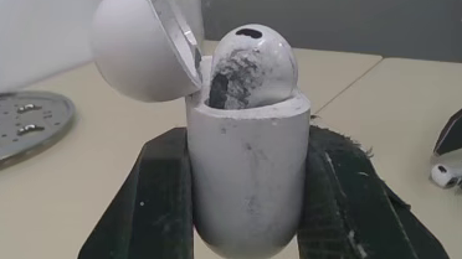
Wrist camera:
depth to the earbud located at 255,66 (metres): 0.077
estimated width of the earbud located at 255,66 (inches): 0.5
